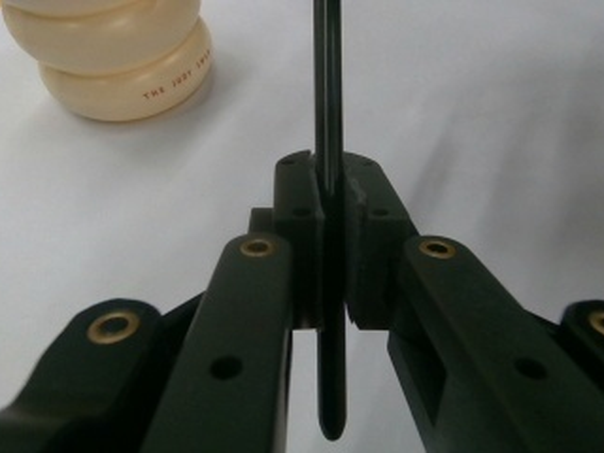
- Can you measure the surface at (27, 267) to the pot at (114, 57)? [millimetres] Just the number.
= 109
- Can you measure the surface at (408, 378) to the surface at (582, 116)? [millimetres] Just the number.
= 236
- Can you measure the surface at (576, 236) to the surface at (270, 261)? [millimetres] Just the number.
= 181
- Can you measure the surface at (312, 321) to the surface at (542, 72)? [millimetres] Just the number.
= 259
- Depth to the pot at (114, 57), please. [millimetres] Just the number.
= 198
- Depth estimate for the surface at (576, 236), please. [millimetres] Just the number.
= 195
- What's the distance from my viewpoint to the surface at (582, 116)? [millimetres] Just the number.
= 240
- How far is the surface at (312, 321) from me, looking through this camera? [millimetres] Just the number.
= 92
